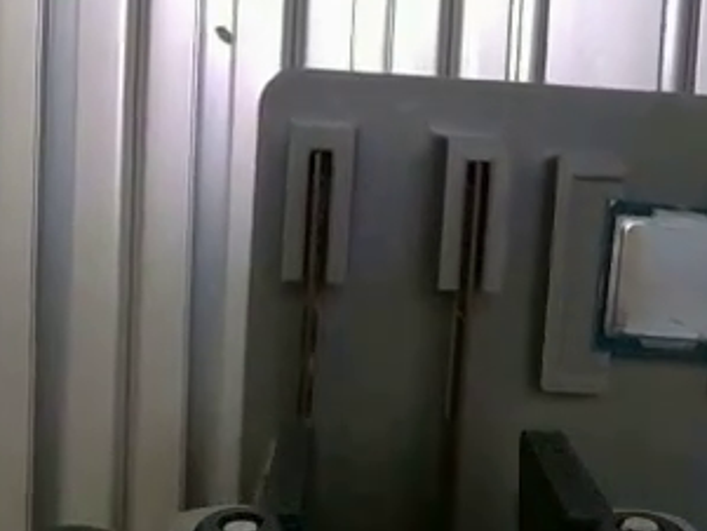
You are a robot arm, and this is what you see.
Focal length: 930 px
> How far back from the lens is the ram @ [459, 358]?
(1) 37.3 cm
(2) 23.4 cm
(2)
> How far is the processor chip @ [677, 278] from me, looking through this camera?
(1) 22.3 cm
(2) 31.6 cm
(1)
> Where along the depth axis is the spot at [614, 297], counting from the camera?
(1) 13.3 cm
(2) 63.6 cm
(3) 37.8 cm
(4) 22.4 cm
(4)
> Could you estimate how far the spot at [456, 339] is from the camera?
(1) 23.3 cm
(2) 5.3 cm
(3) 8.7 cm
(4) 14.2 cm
(1)
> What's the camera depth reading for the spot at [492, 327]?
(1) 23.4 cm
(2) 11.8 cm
(1)
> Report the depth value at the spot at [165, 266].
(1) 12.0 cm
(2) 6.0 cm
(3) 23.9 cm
(3)
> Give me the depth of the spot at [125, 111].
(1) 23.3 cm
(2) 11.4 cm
(1)
